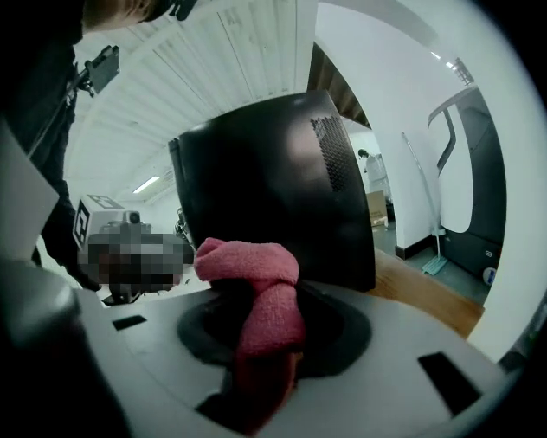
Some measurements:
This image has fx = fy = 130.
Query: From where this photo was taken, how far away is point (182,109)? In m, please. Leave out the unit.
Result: 1.446
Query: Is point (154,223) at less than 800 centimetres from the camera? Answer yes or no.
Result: yes
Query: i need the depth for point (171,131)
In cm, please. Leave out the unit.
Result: 177.6
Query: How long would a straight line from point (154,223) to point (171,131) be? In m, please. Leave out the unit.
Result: 3.630
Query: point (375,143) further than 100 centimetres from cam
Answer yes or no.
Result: yes
